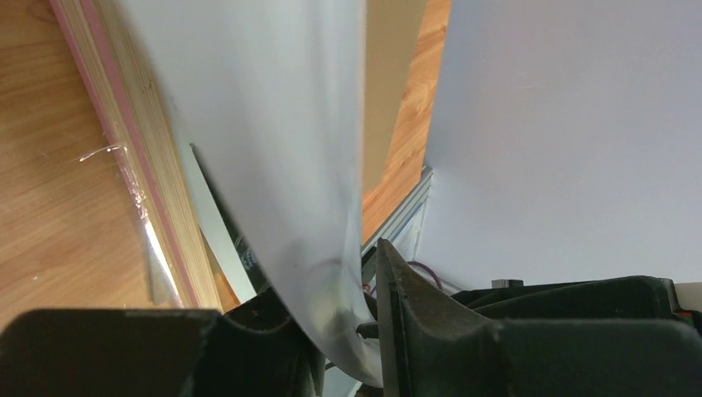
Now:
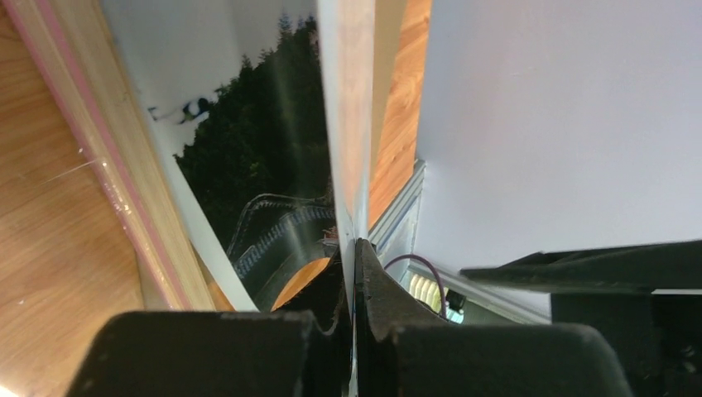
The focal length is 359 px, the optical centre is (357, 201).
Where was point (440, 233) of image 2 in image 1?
[443, 241]
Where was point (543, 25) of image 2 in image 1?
[559, 40]
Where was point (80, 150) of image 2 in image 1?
[103, 134]
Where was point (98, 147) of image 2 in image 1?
[120, 132]
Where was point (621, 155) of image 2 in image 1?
[630, 174]
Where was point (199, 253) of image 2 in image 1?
[207, 243]
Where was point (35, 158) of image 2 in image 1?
[60, 138]
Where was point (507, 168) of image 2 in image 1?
[515, 180]
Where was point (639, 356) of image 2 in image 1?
moved
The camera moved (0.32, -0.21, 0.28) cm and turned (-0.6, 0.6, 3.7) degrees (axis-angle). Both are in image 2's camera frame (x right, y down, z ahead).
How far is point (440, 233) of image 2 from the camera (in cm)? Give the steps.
Same point in image 1: (443, 241)
Lens distortion: small
Corrected for the turn = (443, 241) rotated by (0.6, -0.6, -3.7) degrees = (441, 232)
Disparity in x = 441 - 440 = 1 px, too small to triangulate
Depth ≈ 77.9 cm
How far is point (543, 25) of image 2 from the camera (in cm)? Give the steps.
Same point in image 1: (559, 40)
Lens distortion: small
Corrected for the turn = (559, 40) rotated by (0.6, -0.6, -3.7) degrees = (544, 24)
Disparity in x = 544 - 543 = 1 px, too small to triangulate
Depth ≈ 45.0 cm
